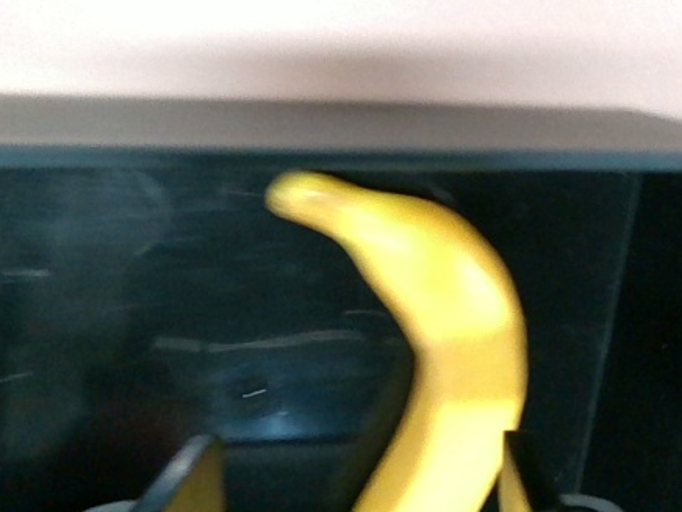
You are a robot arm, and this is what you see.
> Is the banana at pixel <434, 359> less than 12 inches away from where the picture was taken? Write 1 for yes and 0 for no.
1
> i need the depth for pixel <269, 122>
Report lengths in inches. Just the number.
8.2
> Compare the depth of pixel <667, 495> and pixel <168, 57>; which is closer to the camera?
pixel <168, 57>
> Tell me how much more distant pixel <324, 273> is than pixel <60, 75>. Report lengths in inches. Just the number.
1.3
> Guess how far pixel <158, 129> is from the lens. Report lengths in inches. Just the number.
8.1
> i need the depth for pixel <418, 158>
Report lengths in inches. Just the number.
5.4
